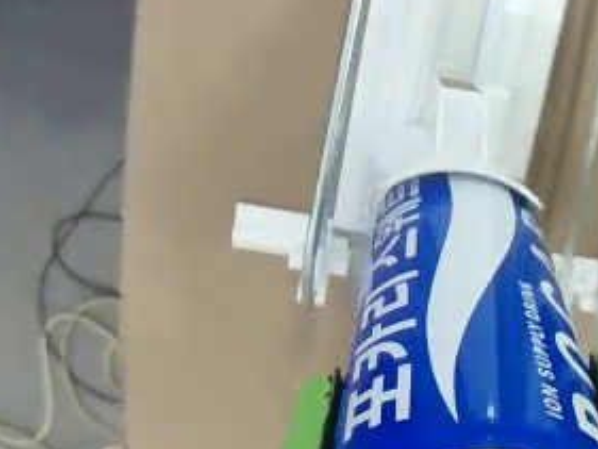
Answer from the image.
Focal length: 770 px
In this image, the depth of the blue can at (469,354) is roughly 4.8in.
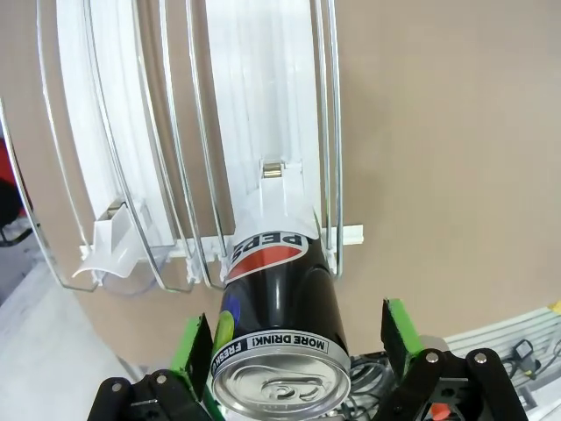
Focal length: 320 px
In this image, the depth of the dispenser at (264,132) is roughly 7.9in.
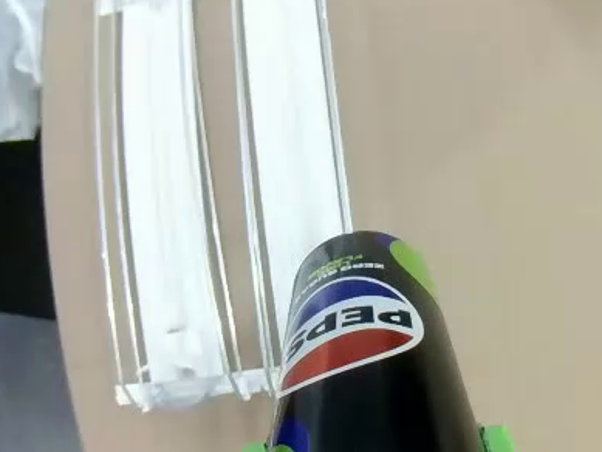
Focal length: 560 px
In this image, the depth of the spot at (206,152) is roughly 19.0in.
